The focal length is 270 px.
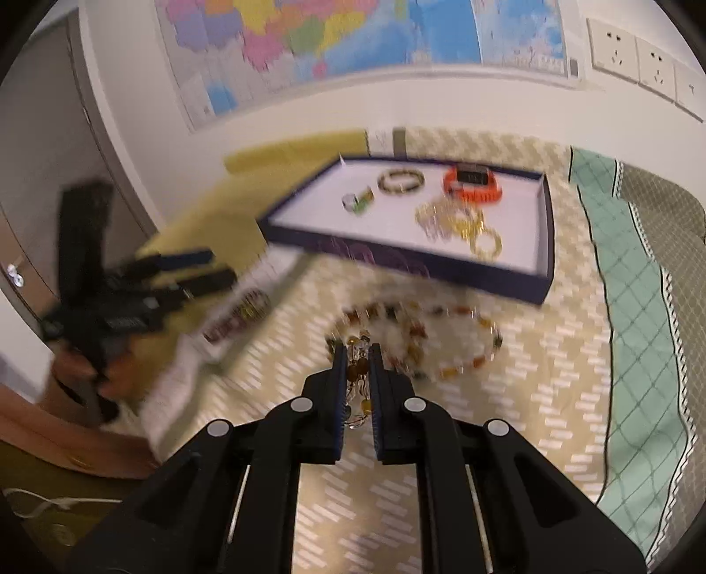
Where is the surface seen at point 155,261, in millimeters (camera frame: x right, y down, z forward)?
(-189, -21, 206)

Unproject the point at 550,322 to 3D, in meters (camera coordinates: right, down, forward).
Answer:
(0.141, 0.028, 0.158)

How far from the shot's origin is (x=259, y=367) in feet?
0.63

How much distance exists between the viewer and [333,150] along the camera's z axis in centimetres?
46.5

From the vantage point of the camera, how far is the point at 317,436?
69 millimetres

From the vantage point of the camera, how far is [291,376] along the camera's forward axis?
18.1 cm

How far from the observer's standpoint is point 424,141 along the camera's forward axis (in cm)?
38.2

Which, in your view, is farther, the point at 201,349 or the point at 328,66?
the point at 328,66

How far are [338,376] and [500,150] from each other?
0.40 meters

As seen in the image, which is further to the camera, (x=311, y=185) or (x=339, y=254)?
(x=311, y=185)

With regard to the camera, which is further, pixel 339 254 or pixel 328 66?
pixel 328 66

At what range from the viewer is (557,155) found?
28.4 centimetres

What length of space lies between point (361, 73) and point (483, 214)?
1.060 ft

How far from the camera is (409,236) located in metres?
0.26

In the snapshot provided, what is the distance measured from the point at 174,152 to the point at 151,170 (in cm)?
33.1

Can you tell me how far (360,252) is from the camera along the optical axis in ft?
0.78

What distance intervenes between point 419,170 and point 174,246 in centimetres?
40.2
